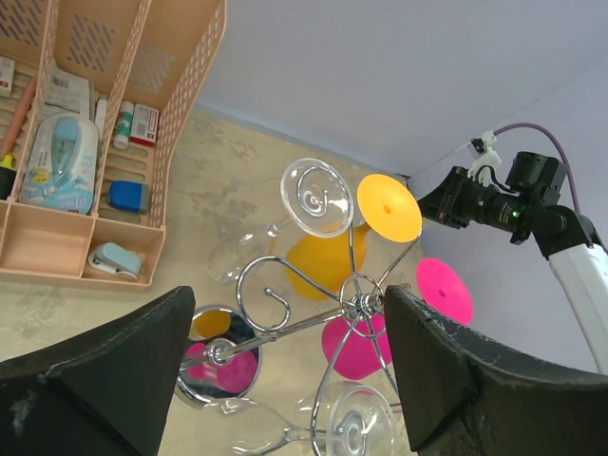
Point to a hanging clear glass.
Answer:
(313, 195)

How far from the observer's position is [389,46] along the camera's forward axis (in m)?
0.67

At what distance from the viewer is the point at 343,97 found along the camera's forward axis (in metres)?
0.77

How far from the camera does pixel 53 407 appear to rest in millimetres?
65

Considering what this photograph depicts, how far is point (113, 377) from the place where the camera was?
8.4 cm

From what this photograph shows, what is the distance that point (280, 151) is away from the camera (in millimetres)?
801

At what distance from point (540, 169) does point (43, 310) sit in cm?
68.8

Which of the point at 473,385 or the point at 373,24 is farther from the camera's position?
the point at 373,24

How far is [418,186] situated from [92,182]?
860mm

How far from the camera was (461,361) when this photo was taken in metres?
0.08

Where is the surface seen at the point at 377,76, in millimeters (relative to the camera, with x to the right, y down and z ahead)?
(137, -308, 731)

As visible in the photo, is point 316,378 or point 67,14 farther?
point 316,378

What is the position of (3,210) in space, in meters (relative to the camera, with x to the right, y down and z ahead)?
(-0.328, -0.022, 0.392)

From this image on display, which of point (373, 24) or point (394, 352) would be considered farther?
point (373, 24)

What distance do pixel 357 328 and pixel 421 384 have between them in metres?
0.22

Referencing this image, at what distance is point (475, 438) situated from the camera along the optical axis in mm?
69

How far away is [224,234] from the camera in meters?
0.64

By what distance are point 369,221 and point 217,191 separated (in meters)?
0.40
